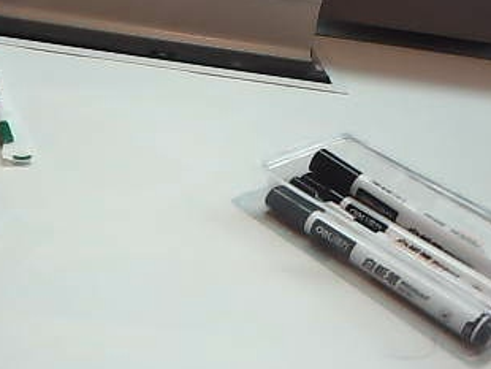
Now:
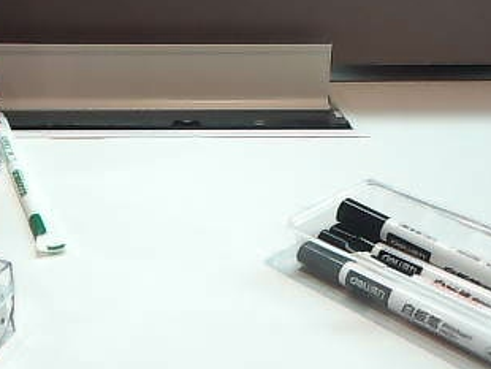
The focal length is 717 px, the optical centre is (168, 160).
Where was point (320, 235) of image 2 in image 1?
[292, 181]
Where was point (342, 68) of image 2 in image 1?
[329, 23]
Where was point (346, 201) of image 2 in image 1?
[321, 152]
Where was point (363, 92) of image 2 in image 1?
[346, 50]
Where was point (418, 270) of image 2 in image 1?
[384, 227]
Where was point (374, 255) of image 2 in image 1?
[342, 208]
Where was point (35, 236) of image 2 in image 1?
[1, 144]
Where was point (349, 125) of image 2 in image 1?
[328, 80]
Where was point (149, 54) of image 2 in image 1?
out of view
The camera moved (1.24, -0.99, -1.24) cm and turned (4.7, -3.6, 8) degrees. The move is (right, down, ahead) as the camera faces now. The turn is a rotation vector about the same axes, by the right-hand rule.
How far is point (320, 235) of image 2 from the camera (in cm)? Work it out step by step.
Match in image 1: (292, 181)
Lens distortion: small
Without the rotation = (292, 181) rotated by (-4.7, 3.6, -8) degrees = (345, 220)
Parallax in x = 345 - 320 = 25 px
Pixels from centre = 345 - 168 = 177 px
Depth = (focal length * move right - pixels from centre * move ahead) / parallax = (717 * 1.24 - 177 * (-1.24)) / 25 = (889.08 - (-219.48)) / 25 = 1108.56 / 25 = 44.3 cm
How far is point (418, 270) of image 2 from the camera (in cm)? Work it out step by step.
Match in image 1: (384, 227)
Lens distortion: small
Without the rotation = (384, 227) rotated by (-4.7, 3.6, -8) degrees = (448, 254)
Parallax in x = 448 - 418 = 30 px
Pixels from centre = 448 - 168 = 280 px
Depth = (focal length * move right - pixels from centre * move ahead) / parallax = (717 * 1.24 - 280 * (-1.24)) / 30 = (889.08 - (-347.2)) / 30 = 1236.28 / 30 = 41.2 cm
